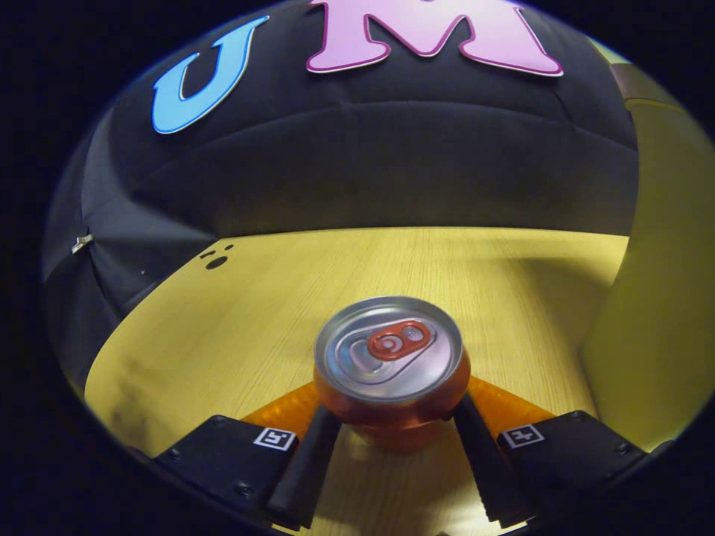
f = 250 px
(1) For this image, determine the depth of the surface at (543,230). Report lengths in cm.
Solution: 36.6
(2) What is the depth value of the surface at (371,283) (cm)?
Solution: 32.1
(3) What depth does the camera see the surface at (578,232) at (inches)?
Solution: 13.2
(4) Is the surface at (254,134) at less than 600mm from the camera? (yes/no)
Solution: yes
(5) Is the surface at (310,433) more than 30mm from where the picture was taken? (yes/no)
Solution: yes
